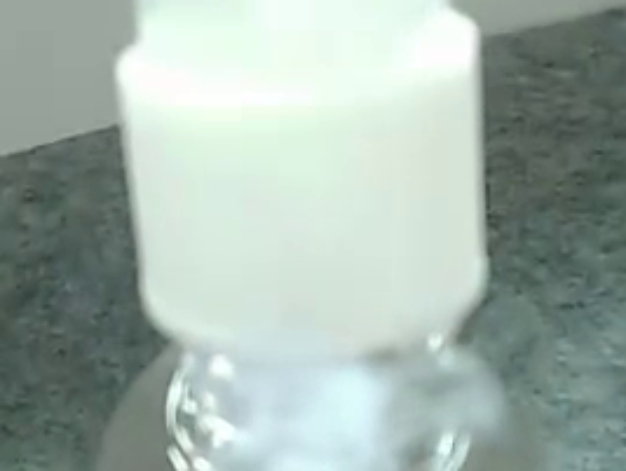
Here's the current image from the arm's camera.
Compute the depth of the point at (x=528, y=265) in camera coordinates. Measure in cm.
25.5 cm
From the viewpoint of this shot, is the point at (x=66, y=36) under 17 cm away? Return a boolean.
false
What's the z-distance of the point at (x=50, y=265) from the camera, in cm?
25.9 cm
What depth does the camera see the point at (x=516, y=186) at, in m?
0.279 m
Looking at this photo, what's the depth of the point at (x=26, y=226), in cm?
27.1 cm
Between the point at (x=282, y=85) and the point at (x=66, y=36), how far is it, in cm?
21.3 cm
